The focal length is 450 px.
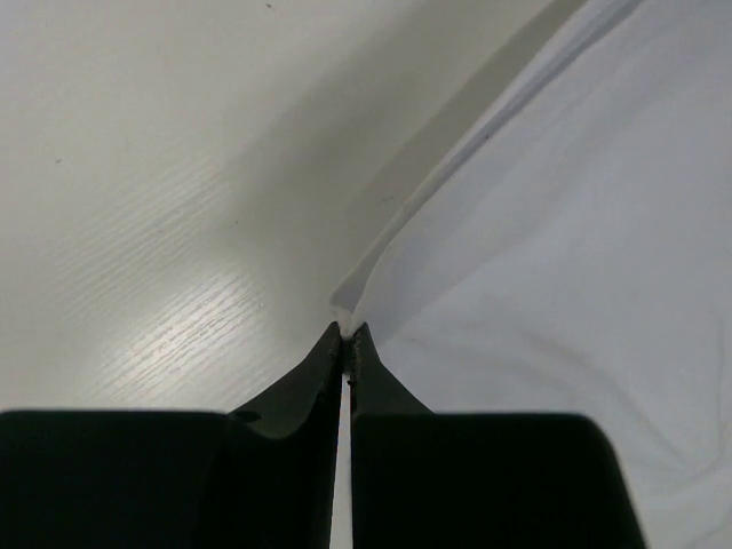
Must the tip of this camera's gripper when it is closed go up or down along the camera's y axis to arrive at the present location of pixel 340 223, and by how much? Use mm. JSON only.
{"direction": "up", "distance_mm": 45}

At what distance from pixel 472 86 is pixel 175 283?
18.3cm

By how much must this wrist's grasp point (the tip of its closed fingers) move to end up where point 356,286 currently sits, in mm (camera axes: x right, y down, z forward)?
(1, -13, 87)

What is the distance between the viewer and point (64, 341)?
0.219 meters

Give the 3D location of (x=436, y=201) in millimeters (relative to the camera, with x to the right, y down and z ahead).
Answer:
(36, -40, 231)

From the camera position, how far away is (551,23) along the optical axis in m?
0.235

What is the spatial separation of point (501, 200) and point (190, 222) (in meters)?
0.160

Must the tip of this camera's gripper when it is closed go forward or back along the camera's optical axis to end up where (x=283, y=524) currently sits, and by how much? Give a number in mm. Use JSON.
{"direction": "back", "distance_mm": 93}

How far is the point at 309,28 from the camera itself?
21.7cm

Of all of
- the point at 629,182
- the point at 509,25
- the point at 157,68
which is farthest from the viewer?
the point at 629,182

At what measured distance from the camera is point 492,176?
23.5cm

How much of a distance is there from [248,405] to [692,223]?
28.4 centimetres

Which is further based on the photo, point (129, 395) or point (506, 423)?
point (129, 395)

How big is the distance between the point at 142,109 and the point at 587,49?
22.4 cm

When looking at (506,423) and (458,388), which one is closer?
(506,423)

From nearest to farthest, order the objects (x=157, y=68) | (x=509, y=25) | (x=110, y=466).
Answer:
(x=110, y=466) → (x=157, y=68) → (x=509, y=25)

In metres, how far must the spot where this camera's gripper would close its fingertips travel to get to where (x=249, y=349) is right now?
0.103

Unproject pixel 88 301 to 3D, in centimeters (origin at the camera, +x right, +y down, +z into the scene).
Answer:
(-13.6, 1.1, 21.8)

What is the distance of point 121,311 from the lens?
0.221 metres

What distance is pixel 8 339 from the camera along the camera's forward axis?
0.703 ft

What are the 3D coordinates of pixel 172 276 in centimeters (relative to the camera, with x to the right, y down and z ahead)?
(-9.6, -0.1, 22.3)

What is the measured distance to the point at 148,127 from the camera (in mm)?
211

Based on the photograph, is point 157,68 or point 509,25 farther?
point 509,25

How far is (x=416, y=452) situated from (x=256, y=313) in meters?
0.209

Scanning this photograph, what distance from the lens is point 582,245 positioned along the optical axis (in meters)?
0.256

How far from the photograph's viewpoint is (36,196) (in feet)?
0.681

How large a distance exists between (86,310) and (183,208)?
0.227 feet
